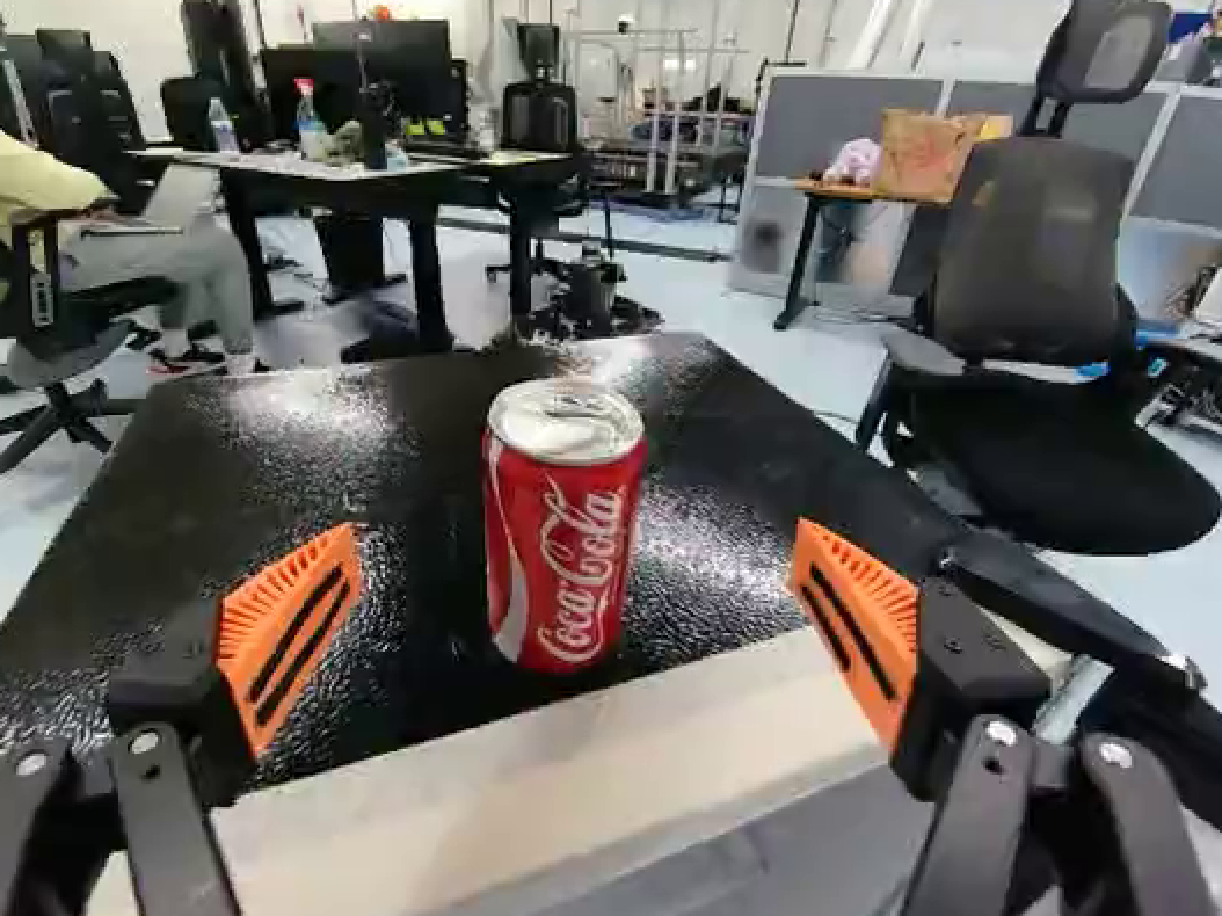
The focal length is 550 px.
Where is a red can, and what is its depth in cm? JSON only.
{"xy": [566, 499], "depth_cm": 18.0}
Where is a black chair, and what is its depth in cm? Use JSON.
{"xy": [1030, 265], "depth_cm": 116.0}
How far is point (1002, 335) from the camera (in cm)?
118.3
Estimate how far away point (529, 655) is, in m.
0.220
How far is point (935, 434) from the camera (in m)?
1.142
